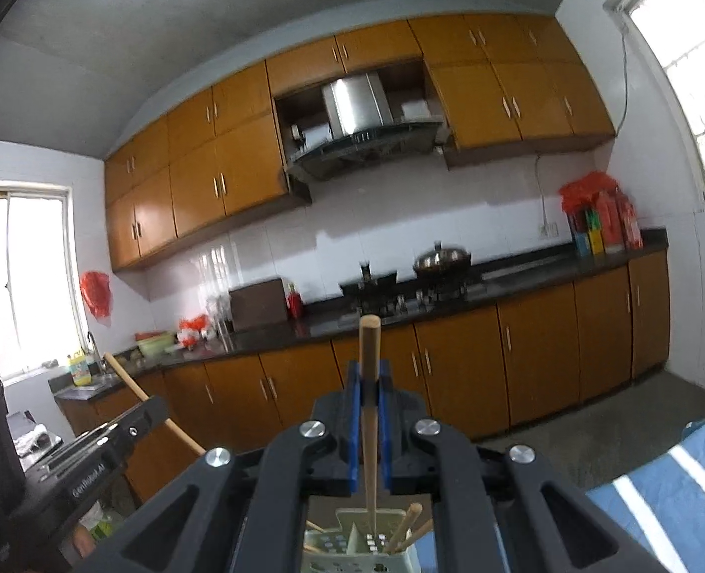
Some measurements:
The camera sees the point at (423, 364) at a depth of 1.3 meters.
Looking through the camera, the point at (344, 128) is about 1.5 meters away.
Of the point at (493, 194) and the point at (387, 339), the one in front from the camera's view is the point at (387, 339).
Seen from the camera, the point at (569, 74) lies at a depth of 1.2 meters.
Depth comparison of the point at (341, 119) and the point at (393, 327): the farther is the point at (341, 119).
